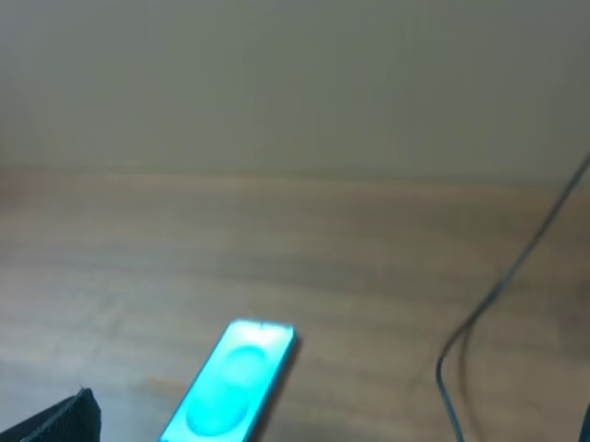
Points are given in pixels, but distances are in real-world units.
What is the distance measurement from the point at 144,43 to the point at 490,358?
603mm

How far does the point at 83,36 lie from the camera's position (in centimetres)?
74.2

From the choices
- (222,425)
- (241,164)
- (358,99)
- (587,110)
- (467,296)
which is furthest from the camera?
(241,164)

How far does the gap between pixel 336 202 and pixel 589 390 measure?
0.380m

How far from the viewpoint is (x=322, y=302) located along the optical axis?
0.495 meters

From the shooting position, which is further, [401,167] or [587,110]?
[401,167]

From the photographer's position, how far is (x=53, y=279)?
612 mm

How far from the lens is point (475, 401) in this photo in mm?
367

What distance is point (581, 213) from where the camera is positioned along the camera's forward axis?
554 mm

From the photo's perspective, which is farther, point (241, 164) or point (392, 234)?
point (241, 164)

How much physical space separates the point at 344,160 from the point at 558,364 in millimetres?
406

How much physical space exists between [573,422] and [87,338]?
0.441 meters

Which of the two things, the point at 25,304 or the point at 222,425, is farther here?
the point at 25,304

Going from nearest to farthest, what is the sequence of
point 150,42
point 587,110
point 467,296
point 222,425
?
point 222,425 → point 467,296 → point 587,110 → point 150,42

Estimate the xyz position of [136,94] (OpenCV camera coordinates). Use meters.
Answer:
(-0.232, -0.186, 0.768)

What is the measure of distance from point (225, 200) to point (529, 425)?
0.489 metres

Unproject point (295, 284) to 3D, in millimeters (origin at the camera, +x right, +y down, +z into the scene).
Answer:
(1, 67, 527)

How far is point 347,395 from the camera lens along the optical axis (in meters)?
0.394

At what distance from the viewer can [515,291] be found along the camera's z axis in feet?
1.516

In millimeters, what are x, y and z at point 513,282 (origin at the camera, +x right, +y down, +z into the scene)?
(216, 61, 473)

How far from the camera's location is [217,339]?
1.557 feet

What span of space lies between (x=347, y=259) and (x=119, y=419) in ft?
0.886

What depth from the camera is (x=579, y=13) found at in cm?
50.6
